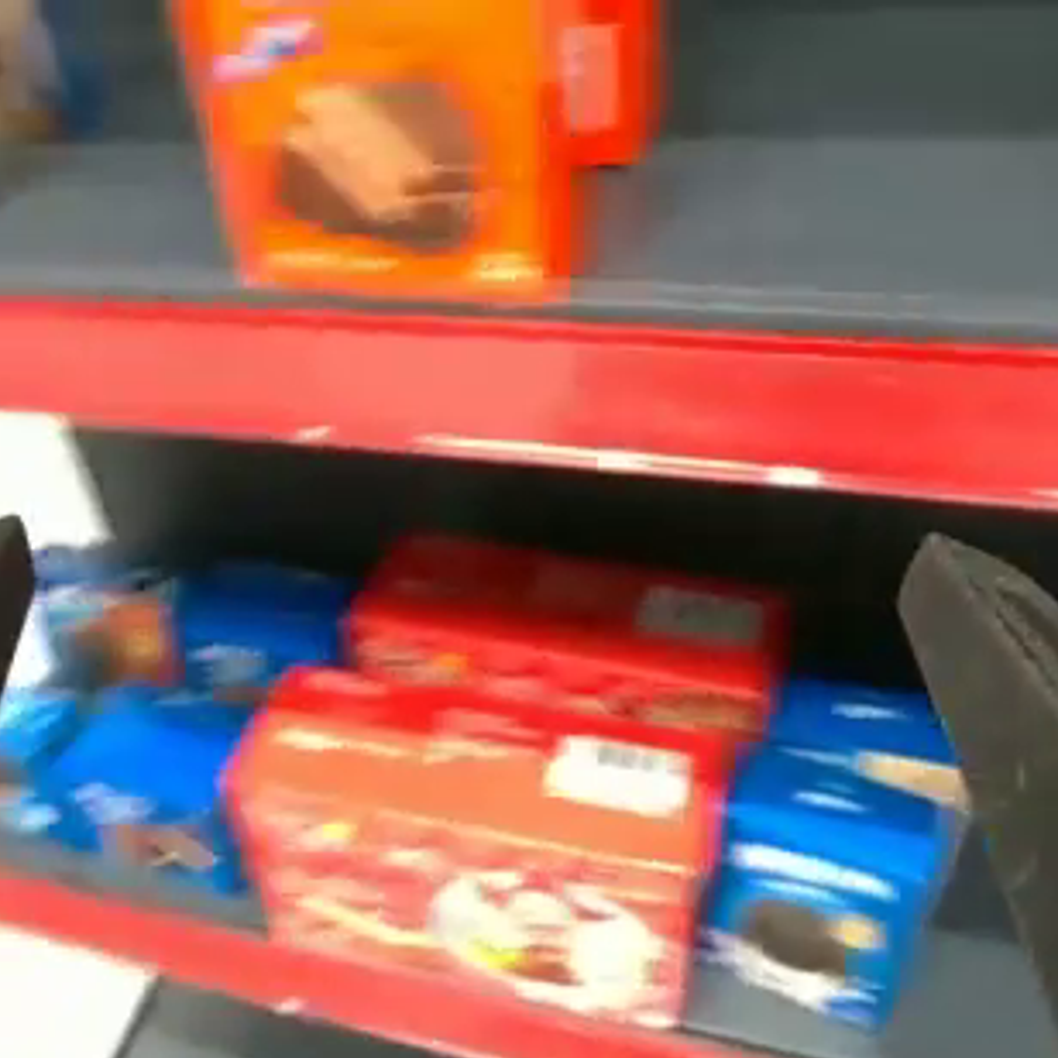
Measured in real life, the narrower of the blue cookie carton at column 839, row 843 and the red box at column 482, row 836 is the blue cookie carton.
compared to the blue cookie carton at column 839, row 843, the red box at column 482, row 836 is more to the left in this shot.
